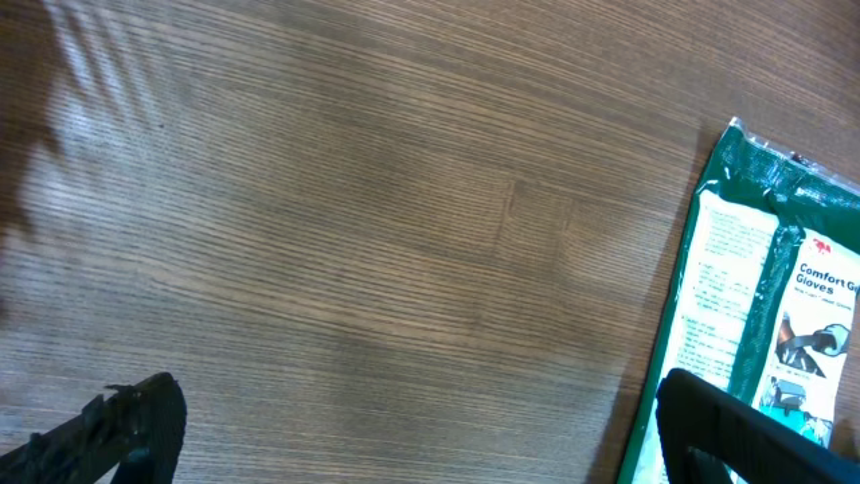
Relative to the jaws, the side-to-side position of the long green glove package is 8.1 inches right.
The forward distance from the fingertips along the tool axis to the long green glove package is 6.1 inches.
